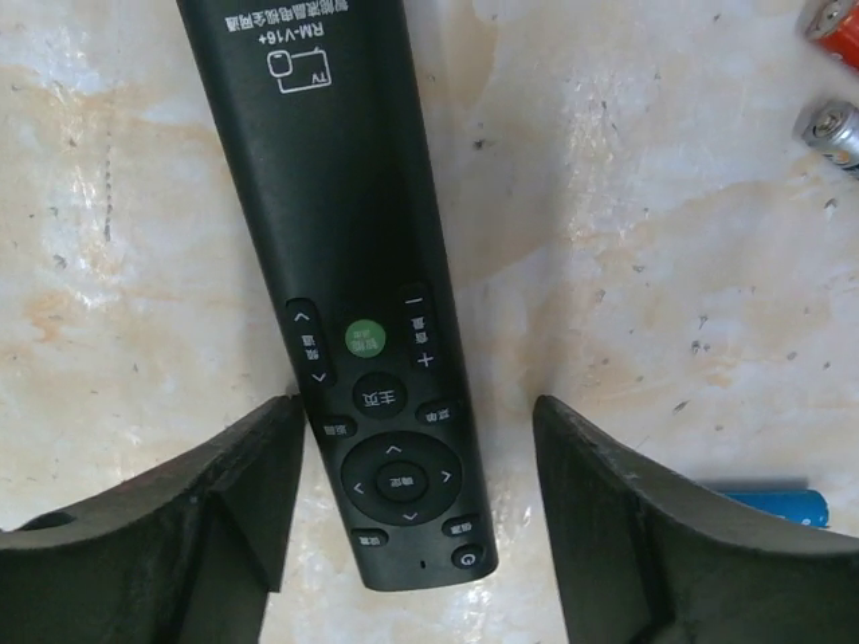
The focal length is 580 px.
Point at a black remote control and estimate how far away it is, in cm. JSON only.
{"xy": [305, 63], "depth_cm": 10.2}
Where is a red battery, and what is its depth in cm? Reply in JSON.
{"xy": [858, 30], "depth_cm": 10.6}
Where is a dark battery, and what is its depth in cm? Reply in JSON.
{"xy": [846, 134], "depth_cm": 11.3}
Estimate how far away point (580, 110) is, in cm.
11.9
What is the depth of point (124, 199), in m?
0.127
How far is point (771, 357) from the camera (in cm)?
14.5
